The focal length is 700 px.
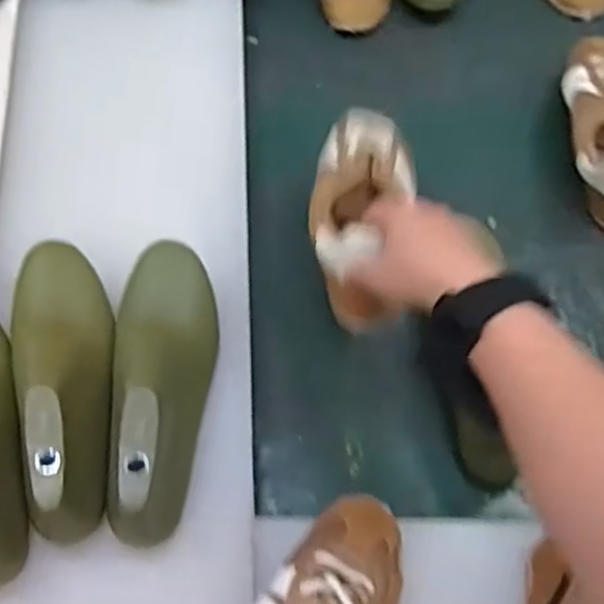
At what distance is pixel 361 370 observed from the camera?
0.62 m

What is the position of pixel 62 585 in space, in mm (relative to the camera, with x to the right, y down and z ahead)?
(-172, 205, 466)

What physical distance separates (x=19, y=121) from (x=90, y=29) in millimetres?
142

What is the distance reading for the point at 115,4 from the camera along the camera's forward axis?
30.17 inches

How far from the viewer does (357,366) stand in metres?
0.62

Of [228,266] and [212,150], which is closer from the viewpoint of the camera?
[228,266]

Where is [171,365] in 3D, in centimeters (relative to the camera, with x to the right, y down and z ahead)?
(-9.4, 4.5, 48.8)

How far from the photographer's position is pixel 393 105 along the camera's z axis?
782 mm

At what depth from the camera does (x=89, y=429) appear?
46.6cm

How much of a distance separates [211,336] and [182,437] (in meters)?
0.09

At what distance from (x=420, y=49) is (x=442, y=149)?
0.470ft

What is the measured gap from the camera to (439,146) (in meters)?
0.76

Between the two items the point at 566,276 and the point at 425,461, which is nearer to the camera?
the point at 425,461

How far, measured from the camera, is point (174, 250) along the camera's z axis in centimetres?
57.0

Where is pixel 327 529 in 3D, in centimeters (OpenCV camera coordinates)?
(1.6, 15.5, 46.9)

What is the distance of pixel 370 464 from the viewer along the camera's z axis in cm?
58.2

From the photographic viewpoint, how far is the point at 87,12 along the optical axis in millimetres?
752

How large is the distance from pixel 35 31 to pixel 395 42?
39.1 cm

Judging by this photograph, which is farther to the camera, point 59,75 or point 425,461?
point 59,75

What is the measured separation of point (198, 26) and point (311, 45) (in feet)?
0.44

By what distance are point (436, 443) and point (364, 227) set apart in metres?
0.20
